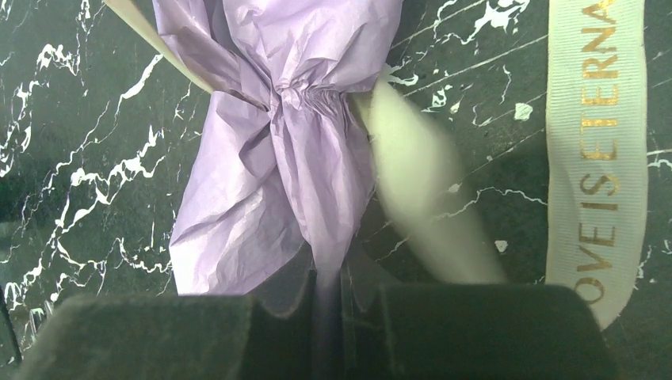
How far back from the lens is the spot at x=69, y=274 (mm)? About 273 mm
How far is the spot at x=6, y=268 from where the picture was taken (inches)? About 12.9 in
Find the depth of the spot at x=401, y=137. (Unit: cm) About 14.0 cm
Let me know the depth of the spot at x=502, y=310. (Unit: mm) About 33 mm
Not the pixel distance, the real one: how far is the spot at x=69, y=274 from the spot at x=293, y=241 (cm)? About 24.1 cm
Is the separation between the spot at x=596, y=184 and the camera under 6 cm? Nope
